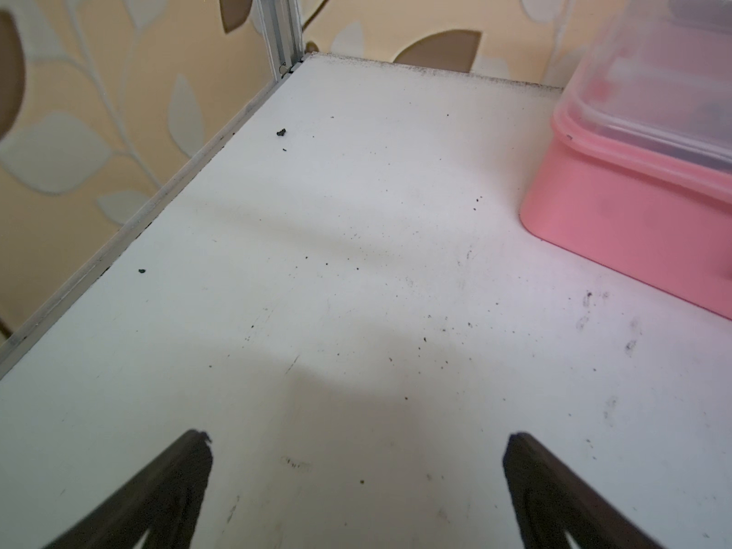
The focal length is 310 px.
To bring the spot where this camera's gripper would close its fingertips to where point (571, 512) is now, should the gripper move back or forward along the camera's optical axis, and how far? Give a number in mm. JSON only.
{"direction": "back", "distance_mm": 27}

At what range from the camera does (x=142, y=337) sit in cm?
17.3

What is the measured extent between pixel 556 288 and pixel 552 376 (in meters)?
0.054

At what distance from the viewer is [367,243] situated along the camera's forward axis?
0.210m

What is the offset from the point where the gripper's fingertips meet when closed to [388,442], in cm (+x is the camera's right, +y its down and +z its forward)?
(1.2, 2.4, 4.9)

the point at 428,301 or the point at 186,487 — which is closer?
the point at 186,487

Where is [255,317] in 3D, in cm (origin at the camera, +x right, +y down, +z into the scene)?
(-6.6, 2.4, 18.0)

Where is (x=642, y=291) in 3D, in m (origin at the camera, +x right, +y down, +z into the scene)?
(0.167, 0.009, 0.189)

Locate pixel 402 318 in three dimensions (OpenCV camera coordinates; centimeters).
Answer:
(2.1, 2.4, 17.9)

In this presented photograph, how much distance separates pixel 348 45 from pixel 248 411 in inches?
16.67

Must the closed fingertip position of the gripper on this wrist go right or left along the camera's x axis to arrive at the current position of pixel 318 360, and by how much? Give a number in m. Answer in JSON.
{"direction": "left", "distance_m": 0.024}

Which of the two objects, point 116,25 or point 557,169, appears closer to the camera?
point 557,169

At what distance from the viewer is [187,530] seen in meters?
0.083

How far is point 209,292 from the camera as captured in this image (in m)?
0.189

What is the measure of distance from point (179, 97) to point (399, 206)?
9.84 inches

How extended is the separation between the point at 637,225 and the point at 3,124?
15.07 inches

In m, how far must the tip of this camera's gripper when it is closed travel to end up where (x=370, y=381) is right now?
0.065

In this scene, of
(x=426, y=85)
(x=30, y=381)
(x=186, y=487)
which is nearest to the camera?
(x=186, y=487)

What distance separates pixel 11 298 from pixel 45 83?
0.143 metres

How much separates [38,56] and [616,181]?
357 millimetres

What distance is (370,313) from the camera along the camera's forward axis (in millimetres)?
181

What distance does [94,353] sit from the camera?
0.549 ft

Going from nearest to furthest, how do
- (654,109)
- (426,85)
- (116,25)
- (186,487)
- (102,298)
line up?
(186,487) → (654,109) → (102,298) → (116,25) → (426,85)

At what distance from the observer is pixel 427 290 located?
19.0 cm

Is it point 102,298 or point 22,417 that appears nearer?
point 22,417

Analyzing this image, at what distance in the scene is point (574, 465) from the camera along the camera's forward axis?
5.51 inches

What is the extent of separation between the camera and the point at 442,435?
146 millimetres
